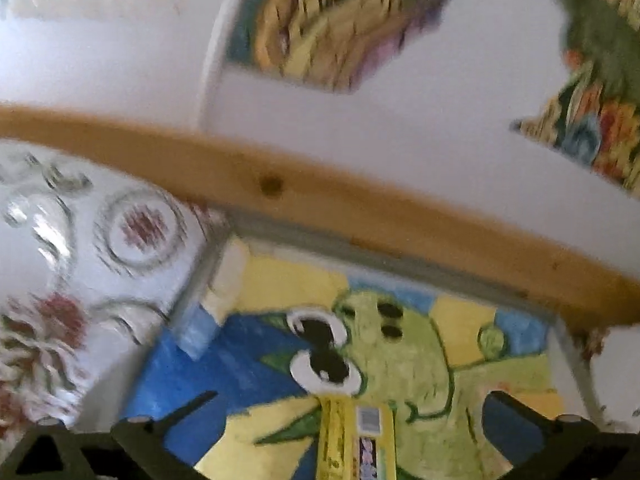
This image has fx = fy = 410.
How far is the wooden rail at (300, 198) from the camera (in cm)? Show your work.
Physical span ≈ 5.8 cm
Opposite edges: (292, 225), (312, 162)
Apparent span = √((312 - 292)² + (225 - 162)²) = 66 px
Distance = focal length × physical span / apparent span = 410 × 5.8 / 66 = 36.0 cm
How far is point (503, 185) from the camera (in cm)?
41.3
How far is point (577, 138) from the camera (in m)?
0.384
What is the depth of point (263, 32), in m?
0.323
